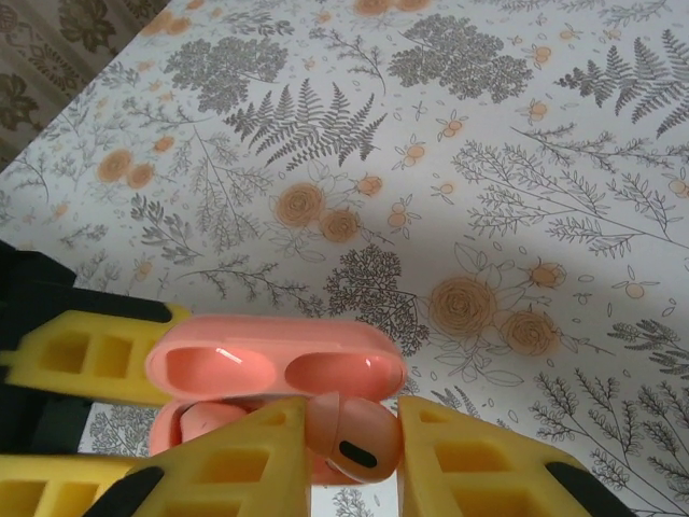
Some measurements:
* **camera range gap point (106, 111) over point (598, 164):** 7 inches.
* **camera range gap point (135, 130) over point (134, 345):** 13 inches.
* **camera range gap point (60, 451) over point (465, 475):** 2 inches.
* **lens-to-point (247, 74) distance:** 17 inches.
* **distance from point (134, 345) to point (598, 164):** 12 inches.
